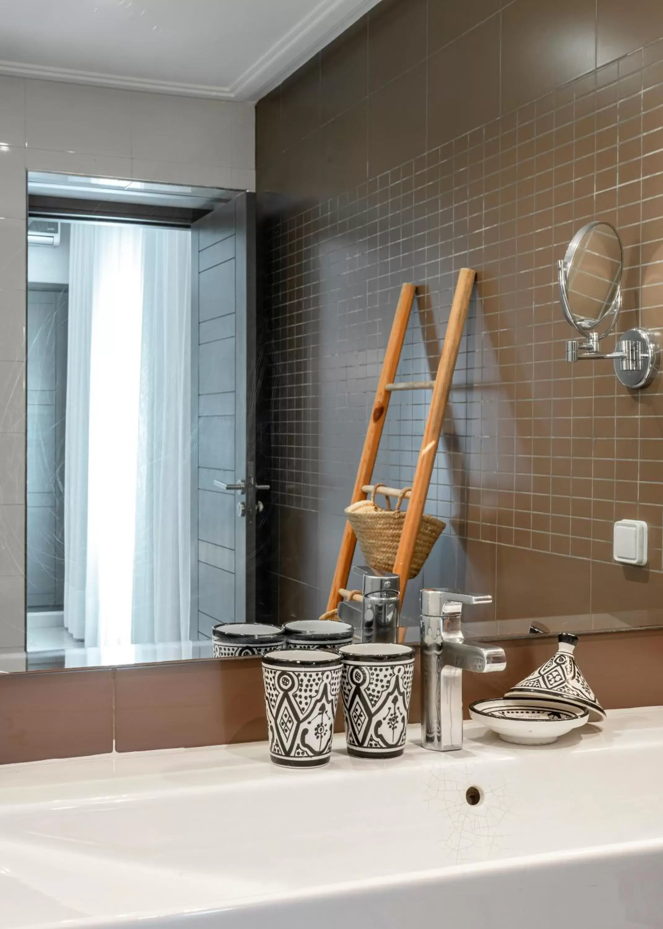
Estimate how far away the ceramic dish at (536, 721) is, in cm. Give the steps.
Endpoints: (469, 714), (588, 721)
True span ≈ 15.6 cm
Span in pixels = √((588 − 469)² + (721 − 714)²) = 119 px
Focal length ≈ 920 px
Distance from the camera = focal length × true span ÷ span in pixels = 920 × 15.6 ÷ 119 = 120.6 cm
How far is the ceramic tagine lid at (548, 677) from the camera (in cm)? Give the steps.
Endpoints: (504, 695), (595, 695)
True span ≈ 12.7 cm
Span in pixels = 595 − 504 = 91 px
Distance from the camera = focal length × true span ÷ span in pixels = 920 × 12.7 ÷ 91 = 128.4 cm
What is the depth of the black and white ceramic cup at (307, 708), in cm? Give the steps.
Endpoints: (302, 650), (302, 767)
True span ≈ 13.6 cm
Span in pixels = 767 − 650 = 117 px
Distance from the camera = focal length × true span ÷ span in pixels = 920 × 13.6 ÷ 117 = 106.9 cm
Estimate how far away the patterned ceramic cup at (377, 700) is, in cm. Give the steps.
Endpoints: (377, 643), (377, 757)
True span ≈ 14.0 cm
Span in pixels = 757 − 643 = 114 px
Distance from the camera = focal length × true span ÷ span in pixels = 920 × 14.0 ÷ 114 = 113.0 cm
